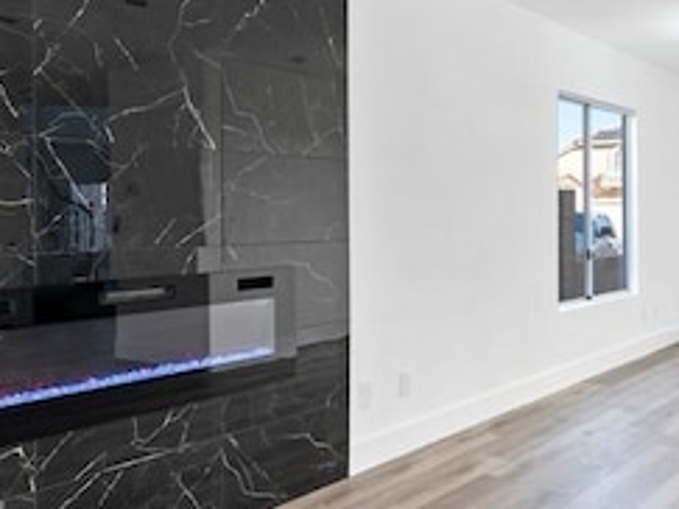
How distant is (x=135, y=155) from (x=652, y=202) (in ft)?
18.8

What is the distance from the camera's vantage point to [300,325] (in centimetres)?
381

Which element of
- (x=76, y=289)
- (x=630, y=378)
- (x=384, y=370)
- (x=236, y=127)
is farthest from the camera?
(x=630, y=378)

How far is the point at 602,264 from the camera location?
6.92 metres

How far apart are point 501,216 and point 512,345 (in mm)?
860

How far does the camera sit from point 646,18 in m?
5.57

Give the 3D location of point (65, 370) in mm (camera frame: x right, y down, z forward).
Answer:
(-948, 397, 2913)

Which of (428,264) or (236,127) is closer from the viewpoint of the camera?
(236,127)

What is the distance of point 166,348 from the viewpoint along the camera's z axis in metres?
3.24

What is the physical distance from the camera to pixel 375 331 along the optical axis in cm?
424

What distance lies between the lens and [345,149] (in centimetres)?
404

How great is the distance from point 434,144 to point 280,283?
1.44 meters

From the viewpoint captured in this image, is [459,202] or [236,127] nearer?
[236,127]

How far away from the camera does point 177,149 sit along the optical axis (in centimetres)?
322

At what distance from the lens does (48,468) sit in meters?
2.86

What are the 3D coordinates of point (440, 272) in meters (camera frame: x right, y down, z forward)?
(0.59, 0.10, 4.67)

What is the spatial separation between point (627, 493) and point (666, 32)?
374cm

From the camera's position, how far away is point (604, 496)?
379 cm

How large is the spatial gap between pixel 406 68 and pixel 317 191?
1033 mm

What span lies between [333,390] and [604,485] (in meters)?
1.39

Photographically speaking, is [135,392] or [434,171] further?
[434,171]

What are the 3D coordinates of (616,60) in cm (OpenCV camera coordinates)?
(237, -166, 672)

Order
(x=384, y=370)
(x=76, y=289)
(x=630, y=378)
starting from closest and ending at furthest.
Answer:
1. (x=76, y=289)
2. (x=384, y=370)
3. (x=630, y=378)
